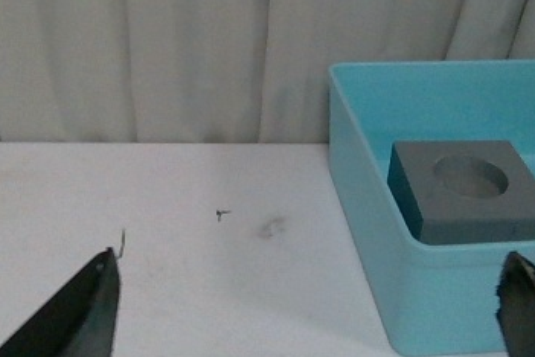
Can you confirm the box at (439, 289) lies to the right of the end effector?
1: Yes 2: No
1
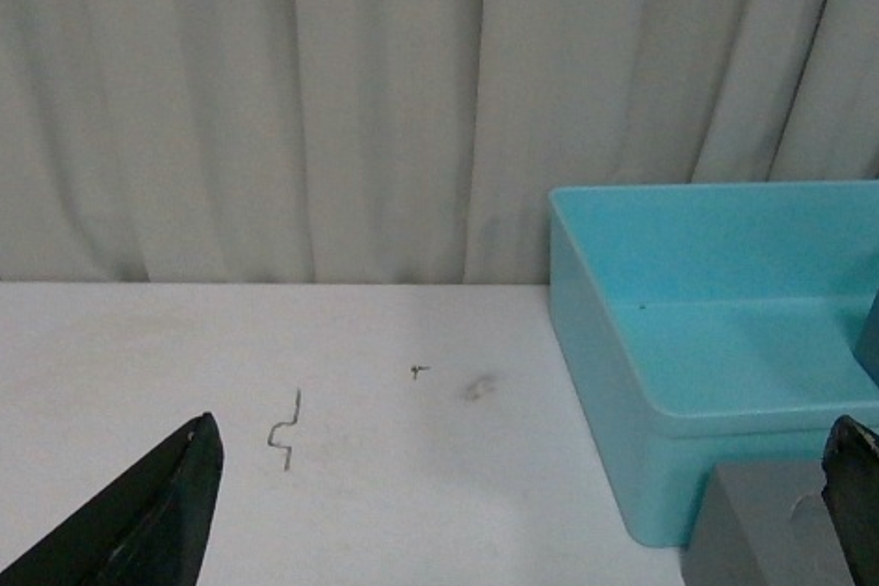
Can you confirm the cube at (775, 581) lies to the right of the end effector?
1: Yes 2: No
1
